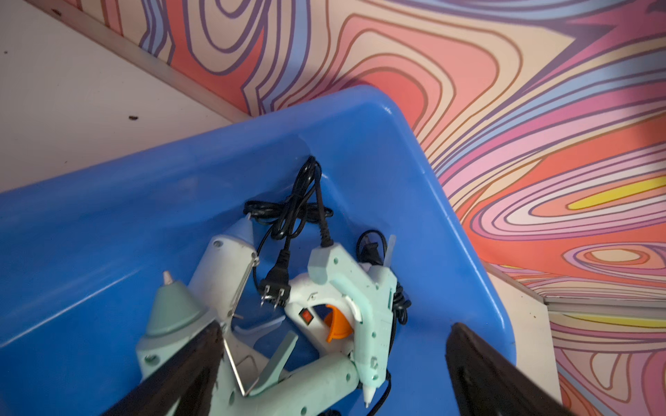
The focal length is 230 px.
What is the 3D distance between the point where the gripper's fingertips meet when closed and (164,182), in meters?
0.11

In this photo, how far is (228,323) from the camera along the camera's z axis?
0.19m

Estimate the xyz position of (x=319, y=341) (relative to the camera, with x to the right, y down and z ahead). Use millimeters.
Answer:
(-15, 130, 236)

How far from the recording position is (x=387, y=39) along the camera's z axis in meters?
0.20

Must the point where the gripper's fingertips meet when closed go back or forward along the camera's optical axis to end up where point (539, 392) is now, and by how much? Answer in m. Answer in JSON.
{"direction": "back", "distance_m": 0.034}

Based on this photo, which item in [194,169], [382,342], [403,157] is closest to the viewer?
[194,169]

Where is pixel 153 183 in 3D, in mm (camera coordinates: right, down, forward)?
(-90, -9, 115)

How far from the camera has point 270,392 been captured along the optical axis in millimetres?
171

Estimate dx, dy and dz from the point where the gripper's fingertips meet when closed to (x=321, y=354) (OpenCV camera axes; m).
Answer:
(-0.013, 0.093, 0.143)

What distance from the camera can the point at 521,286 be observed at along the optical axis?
0.60 meters

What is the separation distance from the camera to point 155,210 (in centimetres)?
13.8

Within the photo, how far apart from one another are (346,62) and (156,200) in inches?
7.64

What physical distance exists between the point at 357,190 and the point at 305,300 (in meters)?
0.14

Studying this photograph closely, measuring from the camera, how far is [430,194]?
24.3cm

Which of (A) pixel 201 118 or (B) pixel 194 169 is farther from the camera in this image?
(A) pixel 201 118

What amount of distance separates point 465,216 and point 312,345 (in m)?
0.32

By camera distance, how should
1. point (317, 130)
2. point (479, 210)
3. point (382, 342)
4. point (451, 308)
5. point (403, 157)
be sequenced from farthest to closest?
point (479, 210)
point (451, 308)
point (403, 157)
point (382, 342)
point (317, 130)

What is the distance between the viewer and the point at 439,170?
327mm

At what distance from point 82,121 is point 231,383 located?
0.771 feet

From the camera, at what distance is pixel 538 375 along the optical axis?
0.51 m

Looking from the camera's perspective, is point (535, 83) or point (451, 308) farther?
point (451, 308)

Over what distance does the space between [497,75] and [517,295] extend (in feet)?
1.76

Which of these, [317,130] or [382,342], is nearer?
[317,130]

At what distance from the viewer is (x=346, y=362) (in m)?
0.22

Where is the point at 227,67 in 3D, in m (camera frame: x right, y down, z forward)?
(-0.116, -0.139, 0.252)

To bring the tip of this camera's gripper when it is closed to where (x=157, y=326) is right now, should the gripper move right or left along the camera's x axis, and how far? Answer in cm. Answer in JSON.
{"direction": "left", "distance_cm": 9.8}

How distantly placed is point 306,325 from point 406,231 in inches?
5.85
